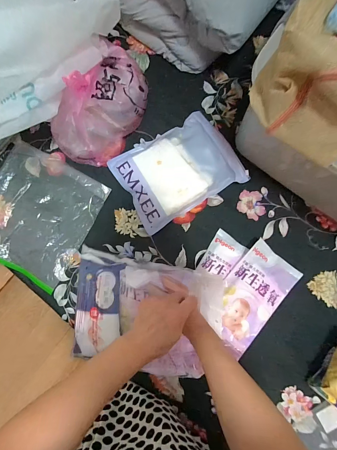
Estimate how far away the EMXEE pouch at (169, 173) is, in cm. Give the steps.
Edge pixels: (132, 200), (230, 145)
Real span ≈ 26.7 cm
Span in pixels = √((230 - 132)² + (200 - 145)²) = 112 px
Focal length ≈ 250 px
Depth = focal length × real span / span in pixels = 250 × 26.7 / 112 = 59.6 cm
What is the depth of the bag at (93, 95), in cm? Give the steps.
Edge pixels: (130, 54), (66, 155)
Real span ≈ 27.1 cm
Span in pixels = √((130 - 66)² + (155 - 54)²) = 120 px
Depth = focal length × real span / span in pixels = 250 × 27.1 / 120 = 56.5 cm
